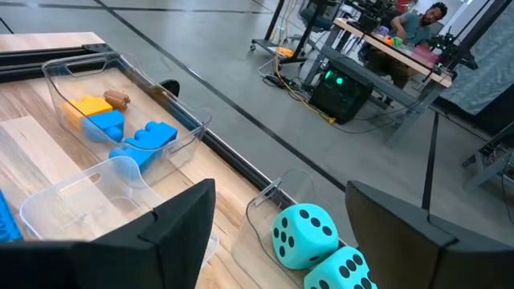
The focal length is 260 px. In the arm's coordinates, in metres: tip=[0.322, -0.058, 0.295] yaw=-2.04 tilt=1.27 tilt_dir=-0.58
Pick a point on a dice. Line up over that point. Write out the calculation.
Dice: pixel (306, 238)
Going straight down, the gripper lands: below the picture
Error right in the picture ≈ 0.148 m
Error up in the picture ≈ 0.142 m
Picture right, in the arm's axes = (cos(yaw), sin(yaw)) = (cos(-2.04), sin(-2.04)) = (-0.452, -0.892)
Picture up, in the arm's axes = (-sin(yaw), cos(yaw)) = (0.892, -0.452)
Move = error right × picture right + error up × picture up = 0.148 × (-0.452, -0.892) + 0.142 × (0.892, -0.452) = (0.060, -0.196) m
New position = tip + move = (0.322, -0.058) + (0.060, -0.196) = (0.382, -0.254) m
Distance to move = √(0.060² + (-0.196)²) = 0.205 m
Lined up to begin with (within 0.02 m)? 0.205 ≥ 0.02, so no
